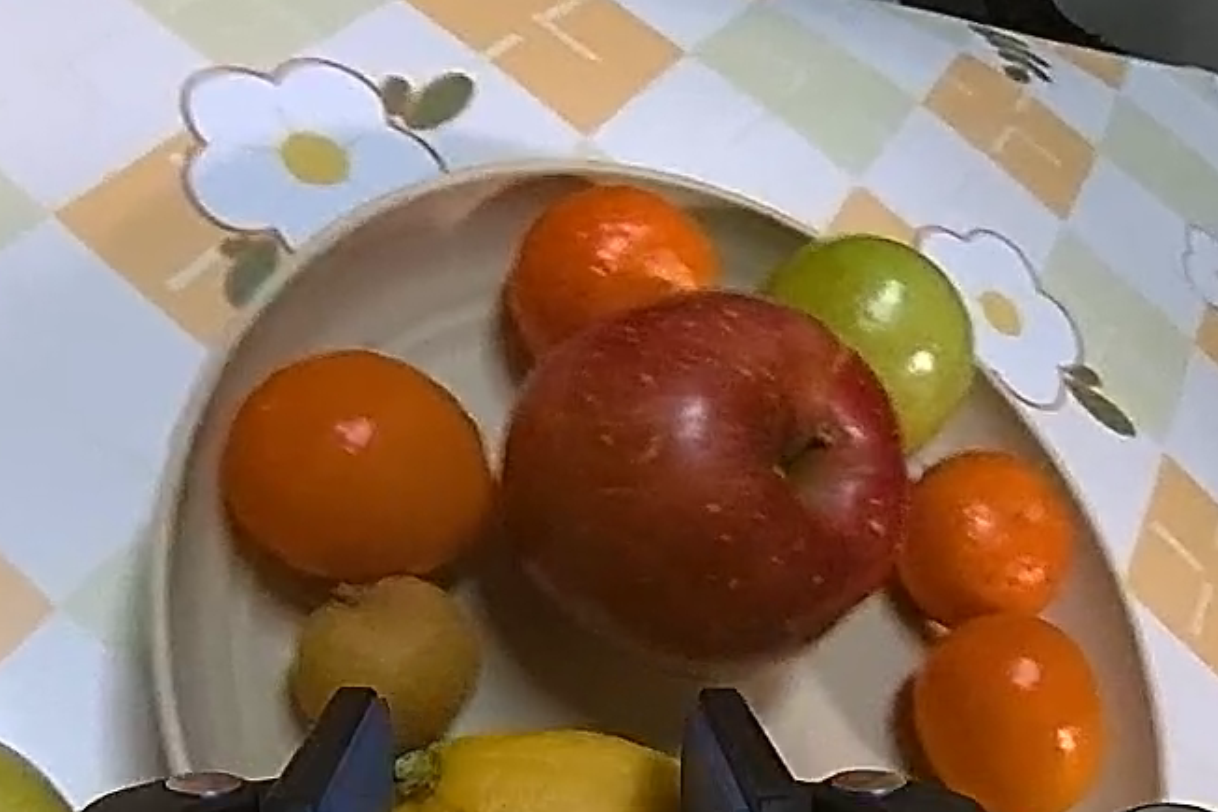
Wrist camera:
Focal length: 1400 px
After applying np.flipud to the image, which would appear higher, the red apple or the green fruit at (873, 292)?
The red apple
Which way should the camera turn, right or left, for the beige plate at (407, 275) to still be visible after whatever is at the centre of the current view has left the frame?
Left
